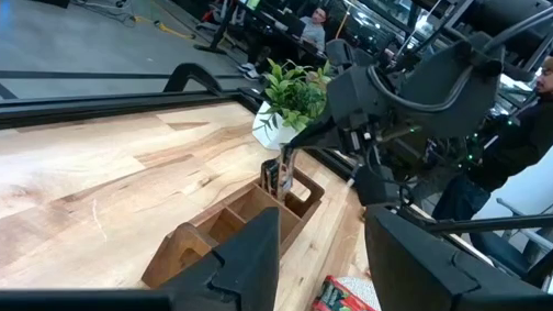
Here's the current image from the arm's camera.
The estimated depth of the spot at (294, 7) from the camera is 379.3 cm.
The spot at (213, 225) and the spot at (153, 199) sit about 7.6 cm from each other.
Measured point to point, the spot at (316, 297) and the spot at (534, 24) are 31.6 cm apart.
